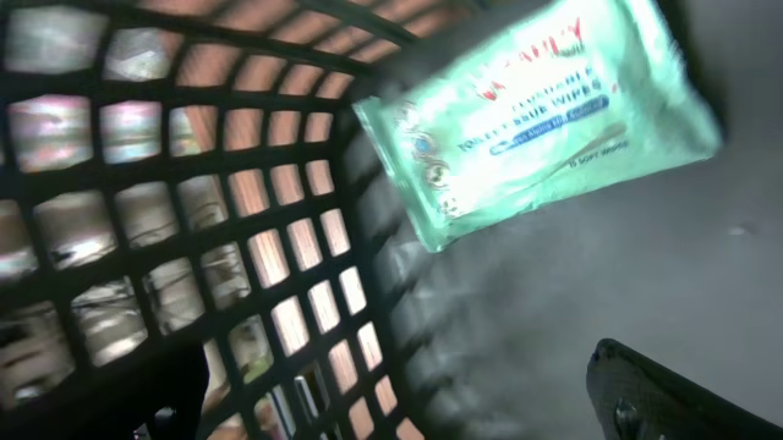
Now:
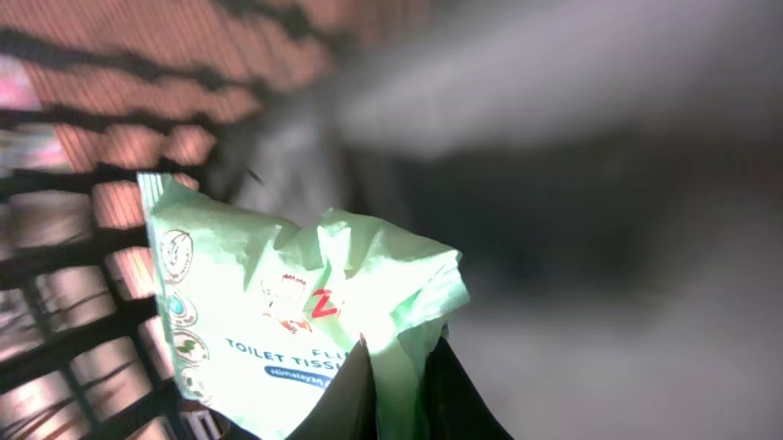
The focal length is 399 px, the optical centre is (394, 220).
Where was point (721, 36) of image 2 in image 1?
out of view
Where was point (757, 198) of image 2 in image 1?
out of view
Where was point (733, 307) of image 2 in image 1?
out of view
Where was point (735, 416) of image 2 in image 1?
out of view
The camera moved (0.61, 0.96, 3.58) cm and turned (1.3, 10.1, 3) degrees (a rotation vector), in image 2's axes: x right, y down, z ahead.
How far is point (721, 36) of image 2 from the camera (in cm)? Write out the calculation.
In image 1: out of view, so can't triangulate
Depth ≈ 13.0 cm
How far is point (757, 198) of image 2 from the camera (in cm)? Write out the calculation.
In image 1: out of view, so can't triangulate
Depth ≈ 13.5 cm
